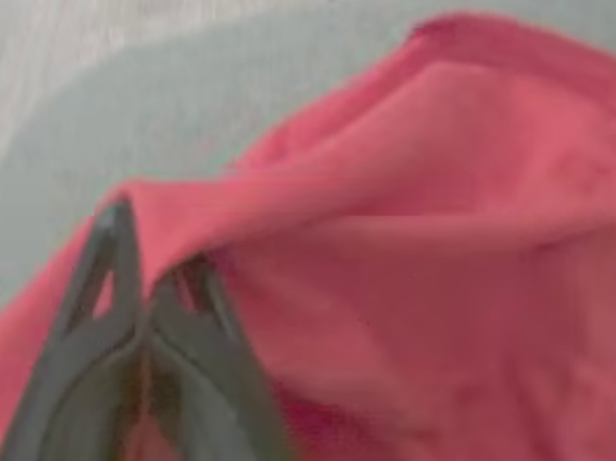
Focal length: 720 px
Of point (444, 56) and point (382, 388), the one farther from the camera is point (444, 56).
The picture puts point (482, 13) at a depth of 25.3 centimetres.
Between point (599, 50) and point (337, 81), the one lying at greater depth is point (337, 81).
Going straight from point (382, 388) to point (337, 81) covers 13.6 centimetres.
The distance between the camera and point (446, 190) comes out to 21.4 centimetres.
